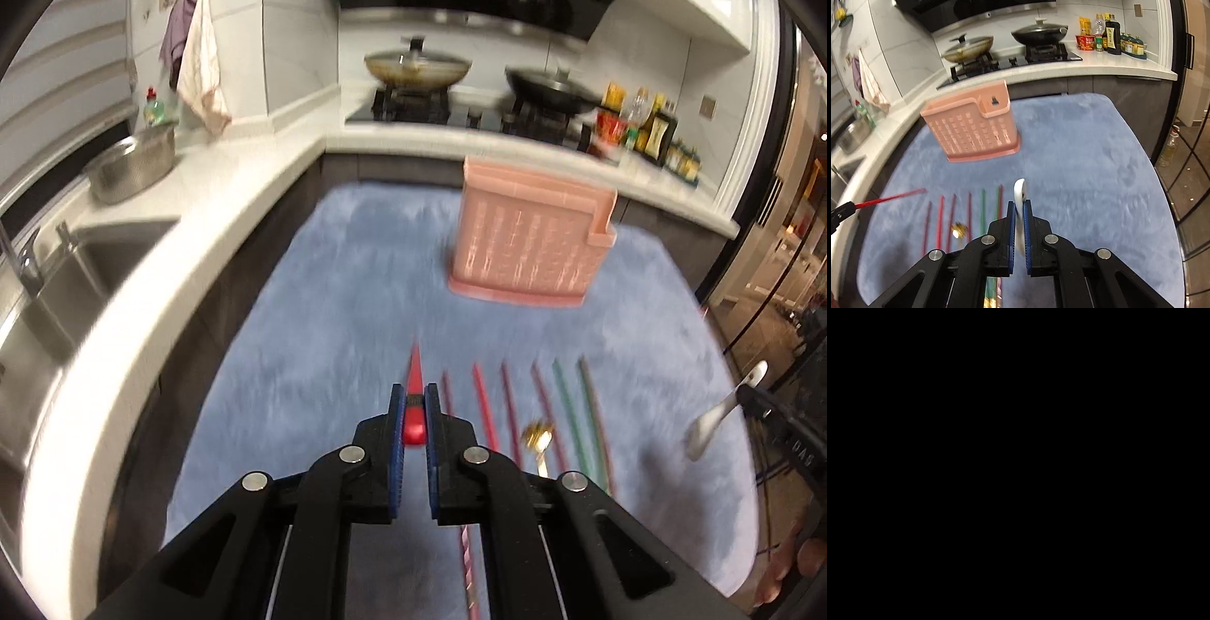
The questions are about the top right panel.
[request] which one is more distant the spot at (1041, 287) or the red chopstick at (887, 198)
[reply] The red chopstick at (887, 198)
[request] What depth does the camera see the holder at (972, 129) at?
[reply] Approximately 0.322 m
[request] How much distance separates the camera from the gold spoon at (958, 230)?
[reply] Approximately 0.246 m
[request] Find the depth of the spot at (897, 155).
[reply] Approximately 0.526 m
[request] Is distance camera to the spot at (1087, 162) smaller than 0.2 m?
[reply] No
